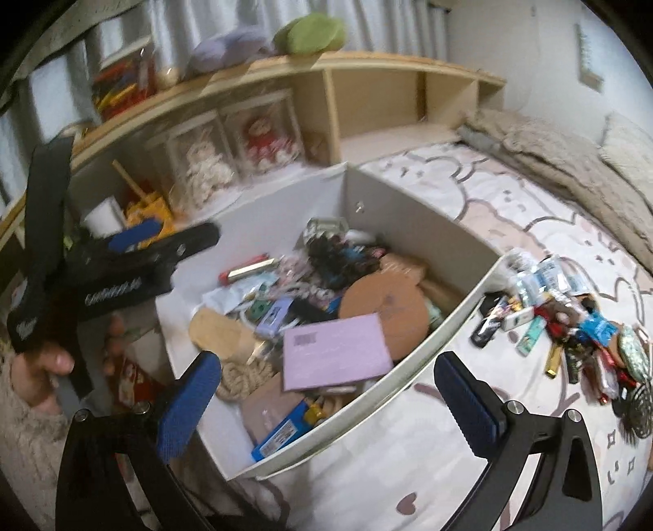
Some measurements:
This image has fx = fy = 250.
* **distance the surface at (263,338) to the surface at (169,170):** 41.1 centimeters
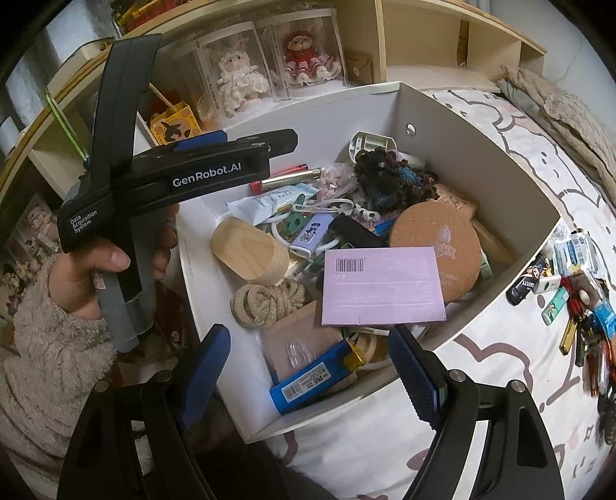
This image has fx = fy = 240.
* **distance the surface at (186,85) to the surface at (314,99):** 37.8 centimeters
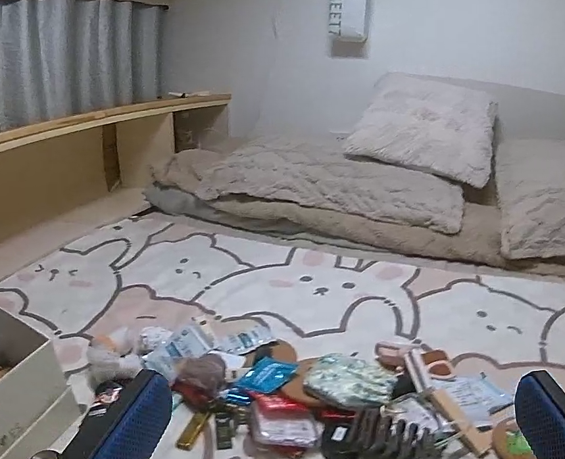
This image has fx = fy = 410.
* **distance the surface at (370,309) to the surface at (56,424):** 52.1 centimeters
